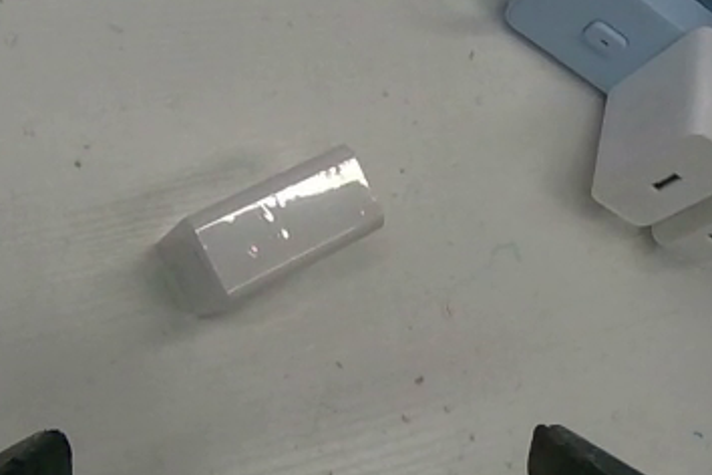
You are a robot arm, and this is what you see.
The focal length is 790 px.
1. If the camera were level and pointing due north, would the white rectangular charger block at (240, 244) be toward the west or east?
west
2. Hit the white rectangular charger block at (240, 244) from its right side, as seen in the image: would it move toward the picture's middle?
no
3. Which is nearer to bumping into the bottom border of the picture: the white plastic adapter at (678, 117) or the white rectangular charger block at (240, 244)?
the white rectangular charger block
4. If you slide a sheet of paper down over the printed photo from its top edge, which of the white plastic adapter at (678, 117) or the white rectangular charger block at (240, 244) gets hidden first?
the white plastic adapter
